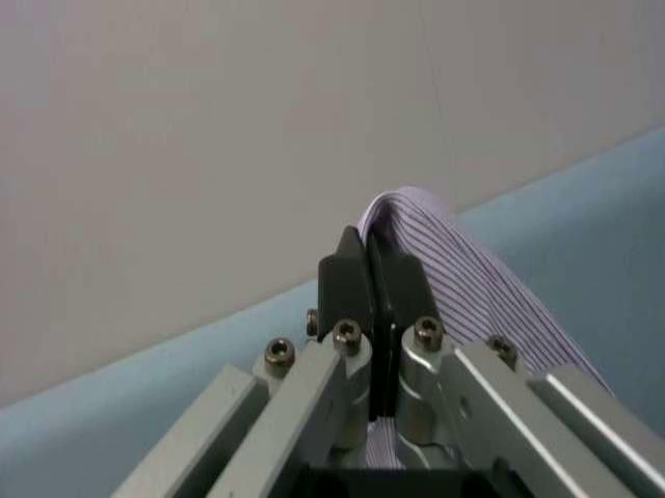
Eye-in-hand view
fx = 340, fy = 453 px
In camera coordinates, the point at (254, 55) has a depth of 0.478 metres.
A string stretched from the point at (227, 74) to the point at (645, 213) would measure 0.595 metres.
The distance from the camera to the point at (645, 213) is 0.448 metres.
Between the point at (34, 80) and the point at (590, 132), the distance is 0.809 metres.
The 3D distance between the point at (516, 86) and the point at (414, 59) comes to 0.149 metres.
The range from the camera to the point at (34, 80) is 0.491 metres.
